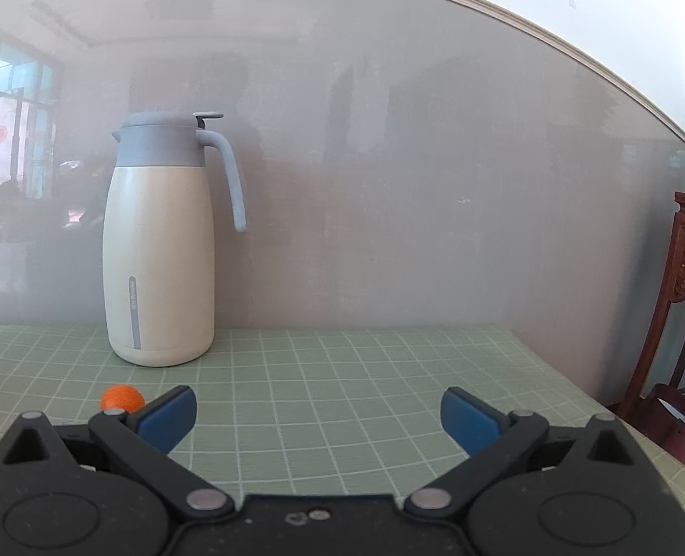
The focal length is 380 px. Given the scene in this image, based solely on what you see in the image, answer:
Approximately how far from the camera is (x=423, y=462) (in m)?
0.28

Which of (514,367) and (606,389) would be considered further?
(606,389)

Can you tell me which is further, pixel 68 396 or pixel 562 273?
pixel 562 273

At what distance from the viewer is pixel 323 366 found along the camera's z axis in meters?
0.41

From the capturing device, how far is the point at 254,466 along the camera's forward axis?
25.1 centimetres

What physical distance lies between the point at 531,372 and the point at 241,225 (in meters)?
0.40

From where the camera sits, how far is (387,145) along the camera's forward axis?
49.5 centimetres

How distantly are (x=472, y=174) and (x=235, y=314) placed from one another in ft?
1.31

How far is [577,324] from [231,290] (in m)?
0.68

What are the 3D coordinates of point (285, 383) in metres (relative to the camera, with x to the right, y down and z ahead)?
(-0.057, 0.106, 0.369)

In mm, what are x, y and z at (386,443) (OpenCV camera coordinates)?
(39, 138, 296)

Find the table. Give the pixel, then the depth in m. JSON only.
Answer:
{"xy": [355, 388], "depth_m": 0.379}

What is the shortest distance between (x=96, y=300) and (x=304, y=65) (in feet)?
1.37

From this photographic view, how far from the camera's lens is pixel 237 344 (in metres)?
0.44

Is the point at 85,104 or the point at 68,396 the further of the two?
the point at 85,104

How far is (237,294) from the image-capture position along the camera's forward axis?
0.49 metres

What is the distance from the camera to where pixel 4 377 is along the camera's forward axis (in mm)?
272

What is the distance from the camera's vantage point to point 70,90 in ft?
1.18
